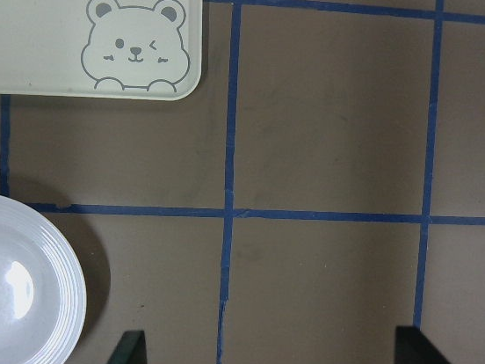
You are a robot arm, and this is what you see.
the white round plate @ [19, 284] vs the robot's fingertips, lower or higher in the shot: Higher.
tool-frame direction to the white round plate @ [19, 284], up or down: Down.
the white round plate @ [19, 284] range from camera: 0.45 metres.
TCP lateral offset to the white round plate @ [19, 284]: 0.25 metres to the left.
